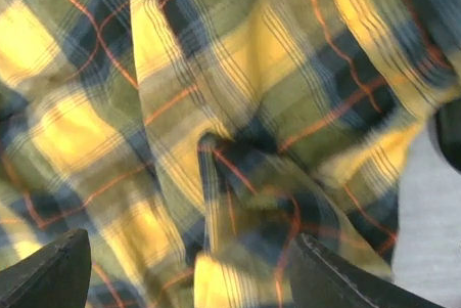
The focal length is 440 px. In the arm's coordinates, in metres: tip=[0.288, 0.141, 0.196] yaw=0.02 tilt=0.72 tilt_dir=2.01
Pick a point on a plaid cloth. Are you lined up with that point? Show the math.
Plaid cloth: at (171, 93)
Spot straight below the gripper: (268, 167)
Gap right in the image ≈ -0.066 m
Gap up in the image ≈ 0.045 m
Image right, in the arm's axes = (cos(yaw), sin(yaw)) = (cos(0.02), sin(0.02)) = (1.000, 0.020)
Image up, in the arm's axes = (-sin(yaw), cos(yaw)) = (-0.020, 1.000)
Move = gap right × image right + gap up × image up = -0.066 × (1.000, 0.020) + 0.045 × (-0.020, 1.000) = (-0.067, 0.044) m
Target = tip + move = (0.288, 0.141) + (-0.067, 0.044) = (0.221, 0.185) m
Distance to move = √((-0.067)² + 0.044²) = 0.080 m
Lined up (within 0.02 m)? 0.080 ≥ 0.02, so no
